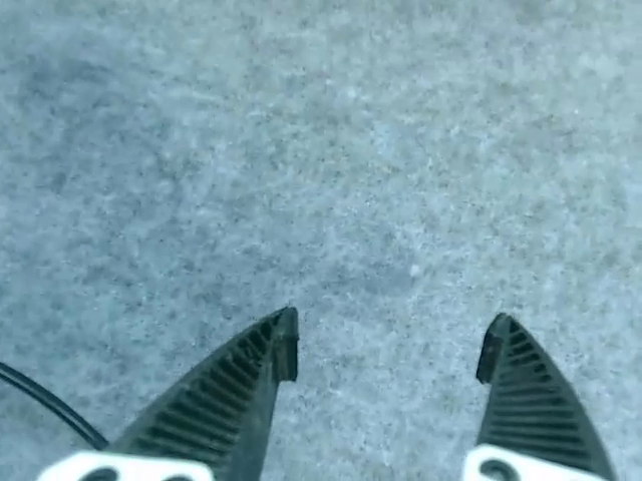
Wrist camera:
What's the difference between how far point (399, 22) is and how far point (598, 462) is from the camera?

By about 9.4 centimetres.

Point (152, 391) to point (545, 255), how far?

approx 13.9 centimetres

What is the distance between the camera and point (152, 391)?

Around 14.6 centimetres.

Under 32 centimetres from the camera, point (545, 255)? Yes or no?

Yes.

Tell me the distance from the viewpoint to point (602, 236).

The camera is 16.0 centimetres from point (602, 236).

